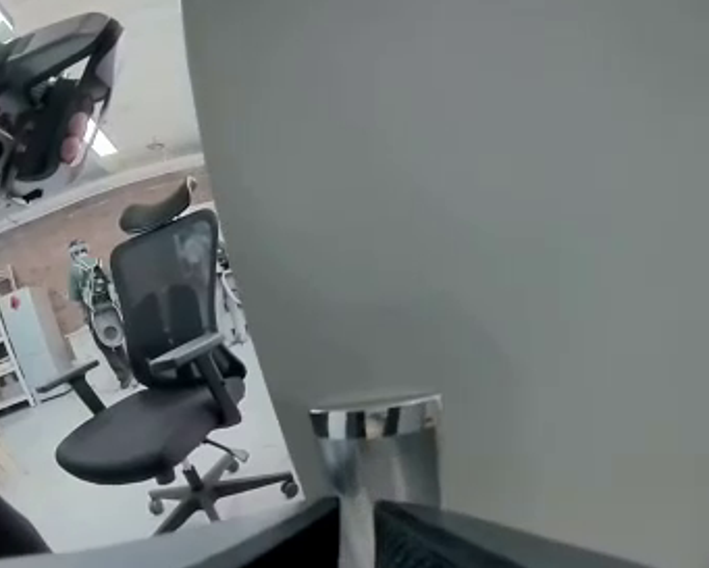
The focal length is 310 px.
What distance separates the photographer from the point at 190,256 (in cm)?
104.4

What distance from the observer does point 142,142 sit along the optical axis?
12.094ft

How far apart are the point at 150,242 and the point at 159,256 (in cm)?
6.9

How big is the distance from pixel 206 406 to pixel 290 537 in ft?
2.91

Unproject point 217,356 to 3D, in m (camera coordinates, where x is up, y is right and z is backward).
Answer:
(-0.239, -0.477, -1.017)

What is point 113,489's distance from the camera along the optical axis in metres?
1.20

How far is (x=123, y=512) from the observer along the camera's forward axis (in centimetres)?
102.6

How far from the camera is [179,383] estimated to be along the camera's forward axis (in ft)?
3.41

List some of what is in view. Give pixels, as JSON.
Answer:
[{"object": "locker door", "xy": [547, 198]}]

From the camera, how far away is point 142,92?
2740 mm

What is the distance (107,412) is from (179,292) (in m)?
0.50

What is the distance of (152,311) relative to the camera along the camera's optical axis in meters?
1.04

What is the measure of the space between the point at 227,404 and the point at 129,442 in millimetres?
291

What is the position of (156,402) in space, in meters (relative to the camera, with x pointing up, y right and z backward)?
(-0.368, -0.664, -0.897)

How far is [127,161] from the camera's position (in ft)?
12.26
